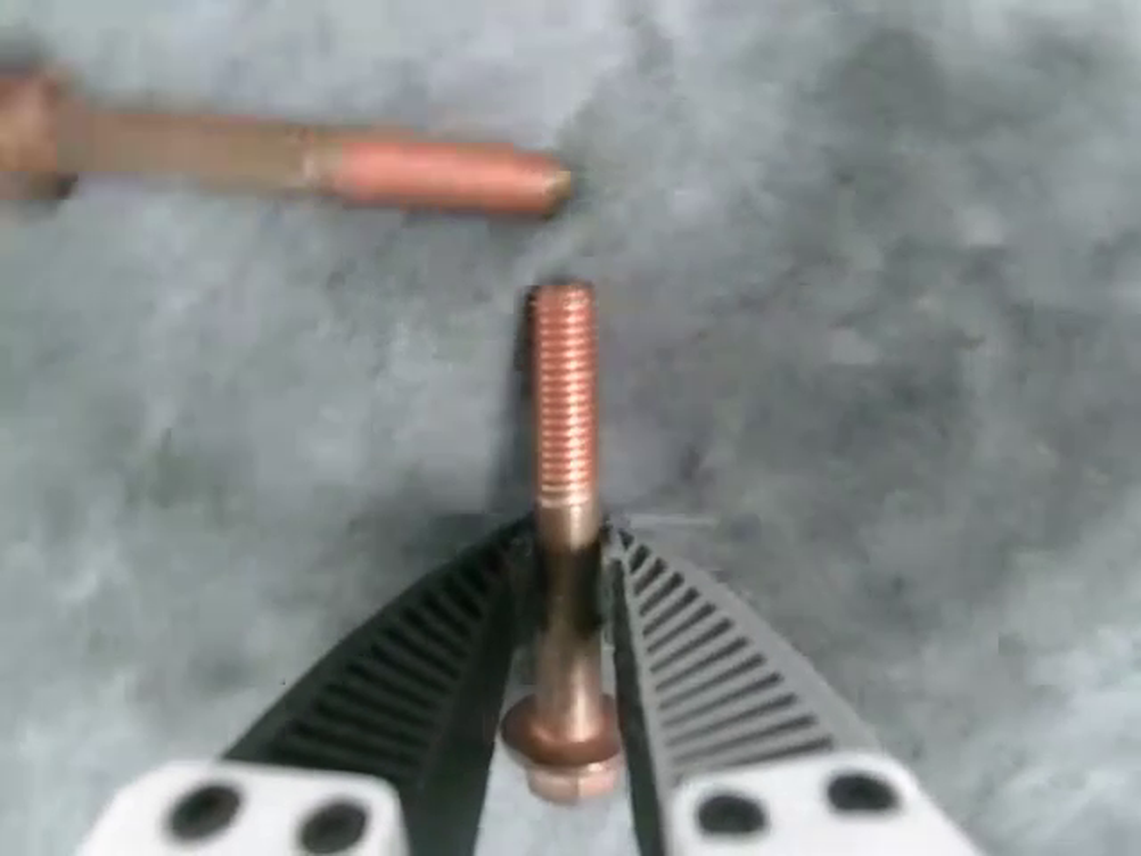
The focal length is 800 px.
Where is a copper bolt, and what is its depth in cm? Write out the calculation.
Location: (560, 730)
Edge pixels: (536, 290), (565, 801)
Size in pixels = sqrt((565 - 536)^2 + (801 - 290)^2) = 512 px
Physical size: about 7.5 cm
Distance from the camera = focal length * physical size / size in pixels = 800 * 7.5 / 512 = 11.7 cm
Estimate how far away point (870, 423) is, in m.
0.12
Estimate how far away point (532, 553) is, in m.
0.12
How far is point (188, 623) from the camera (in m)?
0.13
